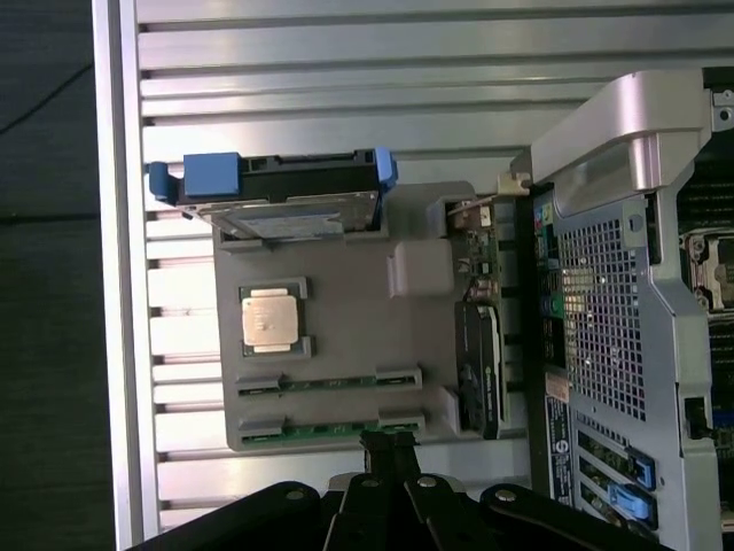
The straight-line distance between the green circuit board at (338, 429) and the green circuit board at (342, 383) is 35 millimetres.
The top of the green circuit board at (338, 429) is 29 millimetres above the table.
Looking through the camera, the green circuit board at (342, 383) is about 364 millimetres away.
